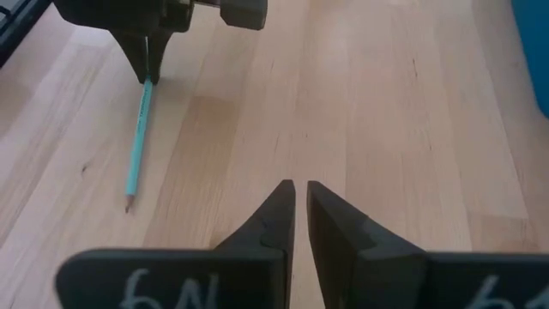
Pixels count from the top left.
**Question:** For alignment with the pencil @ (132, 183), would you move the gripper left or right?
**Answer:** left

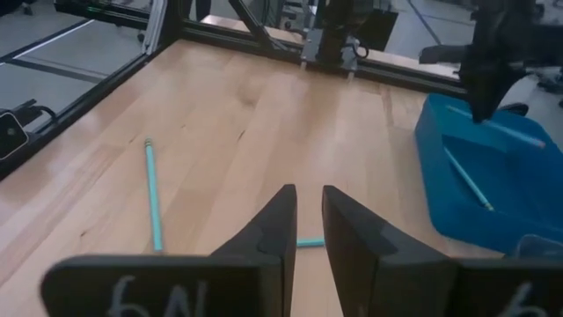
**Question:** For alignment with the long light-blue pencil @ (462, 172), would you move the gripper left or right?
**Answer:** right

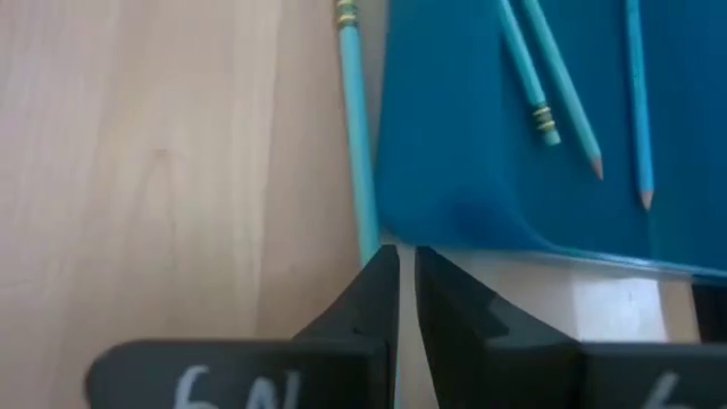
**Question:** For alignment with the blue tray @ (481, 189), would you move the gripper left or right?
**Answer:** right

